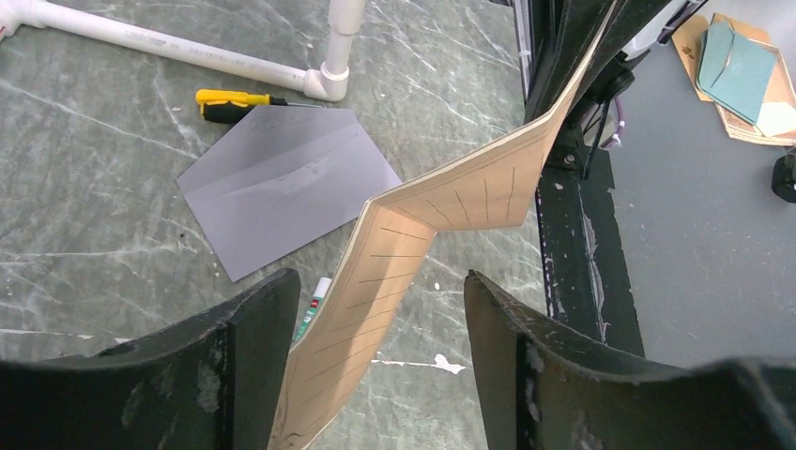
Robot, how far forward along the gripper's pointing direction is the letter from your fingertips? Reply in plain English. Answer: About 0.025 meters.
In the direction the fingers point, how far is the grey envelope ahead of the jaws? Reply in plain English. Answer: The grey envelope is 0.236 meters ahead.
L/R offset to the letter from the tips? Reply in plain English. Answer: Close to 0.026 meters to the right.
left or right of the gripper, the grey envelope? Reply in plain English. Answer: Left, no doubt.
